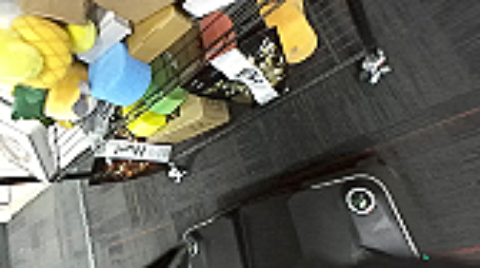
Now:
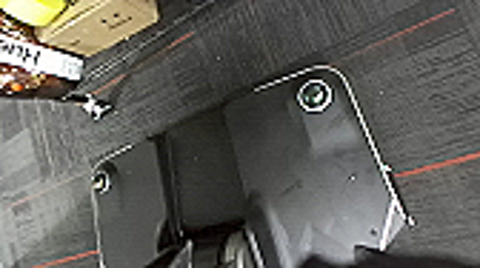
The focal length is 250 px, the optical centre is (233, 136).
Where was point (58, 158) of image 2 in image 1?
[145, 210]
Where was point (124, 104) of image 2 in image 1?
[198, 169]
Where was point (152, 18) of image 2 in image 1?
[224, 119]
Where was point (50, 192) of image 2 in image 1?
[138, 237]
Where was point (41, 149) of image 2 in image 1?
[131, 201]
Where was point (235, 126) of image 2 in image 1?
[297, 216]
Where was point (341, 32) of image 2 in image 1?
[385, 119]
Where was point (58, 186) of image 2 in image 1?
[145, 233]
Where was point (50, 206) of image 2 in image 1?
[138, 249]
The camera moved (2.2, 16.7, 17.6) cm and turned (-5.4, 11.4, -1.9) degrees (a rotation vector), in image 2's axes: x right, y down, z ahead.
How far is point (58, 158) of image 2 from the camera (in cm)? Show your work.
Same point in image 1: (145, 210)
Lens distortion: small
Without the rotation = (145, 210) rotated by (5.4, -11.4, 1.9) degrees = (85, 187)
Shift in y = 187 − 158 = 29 px
Pixels from centre = 187 − 136 = 51 px
Depth = (focal length × move down − pixels from centre × move ahead) ÷ shift = (250 × 16.7 − 51 × 17.6) ÷ 29 = (4175 − 897.6) ÷ 29 = 3277.4 ÷ 29 = 113.0 cm
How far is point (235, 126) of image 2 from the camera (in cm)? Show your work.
Same point in image 1: (297, 216)
Lens distortion: small
Without the rotation = (297, 216) rotated by (5.4, -11.4, 1.9) degrees = (243, 190)
Shift in y = 190 − 126 = 64 px
Pixels from centre = 190 − 136 = 54 px
Depth = (focal length × move down − pixels from centre × move ahead) ÷ shift = (250 × 16.7 − 54 × 17.6) ÷ 64 = (4175 − 950.4) ÷ 64 = 3224.6 ÷ 64 = 50.4 cm
